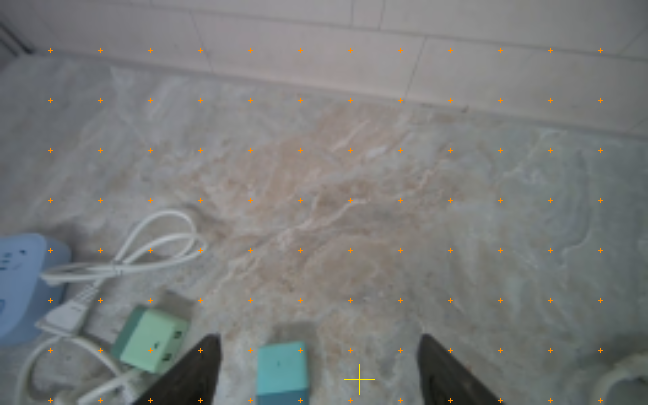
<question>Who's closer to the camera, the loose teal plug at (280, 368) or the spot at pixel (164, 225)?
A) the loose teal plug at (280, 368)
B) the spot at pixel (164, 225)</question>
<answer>A</answer>
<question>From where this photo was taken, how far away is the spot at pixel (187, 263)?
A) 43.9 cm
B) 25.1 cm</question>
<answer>B</answer>
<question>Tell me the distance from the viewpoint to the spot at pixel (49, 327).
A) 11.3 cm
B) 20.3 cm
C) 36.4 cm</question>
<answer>B</answer>
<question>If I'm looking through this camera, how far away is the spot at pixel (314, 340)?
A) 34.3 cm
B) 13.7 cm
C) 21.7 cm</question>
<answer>C</answer>
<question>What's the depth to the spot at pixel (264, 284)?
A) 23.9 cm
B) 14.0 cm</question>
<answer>A</answer>
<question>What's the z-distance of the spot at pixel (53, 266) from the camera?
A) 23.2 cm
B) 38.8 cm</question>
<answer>A</answer>
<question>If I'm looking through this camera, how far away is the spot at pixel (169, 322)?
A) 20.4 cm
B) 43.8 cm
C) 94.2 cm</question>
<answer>A</answer>
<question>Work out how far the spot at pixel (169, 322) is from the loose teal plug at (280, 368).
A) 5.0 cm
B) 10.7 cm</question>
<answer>B</answer>
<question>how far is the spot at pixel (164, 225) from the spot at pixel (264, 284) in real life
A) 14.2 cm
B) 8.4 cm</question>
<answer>A</answer>
